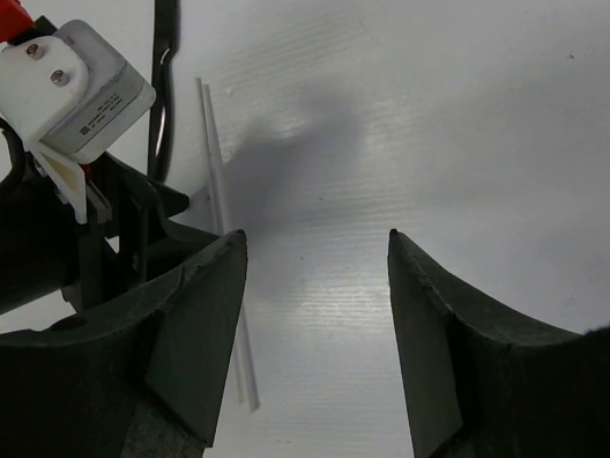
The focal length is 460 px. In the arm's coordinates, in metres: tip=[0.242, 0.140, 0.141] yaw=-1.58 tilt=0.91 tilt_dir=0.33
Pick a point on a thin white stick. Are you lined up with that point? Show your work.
Thin white stick: at (244, 368)
Going straight down, the gripper lands at: (412, 211)
Gap right in the picture ~ -0.118 m
Gap up in the picture ~ -0.115 m
Picture right, in the arm's axes = (cos(yaw), sin(yaw)) = (cos(-1.58), sin(-1.58)) = (-0.009, -1.000)
Picture up, in the arm's axes = (-sin(yaw), cos(yaw)) = (1.000, -0.009)
Move = gap right * picture right + gap up * picture up = -0.118 * (-0.009, -1.000) + (-0.115) * (1.000, -0.009) = (-0.114, 0.119) m
Goal = tip + move = (0.242, 0.140) + (-0.114, 0.119) = (0.128, 0.259) m
Length of the move = sqrt((-0.114)**2 + 0.119**2) = 0.165 m
Lined up (within 0.02 m)? 0.165 >= 0.02, so no
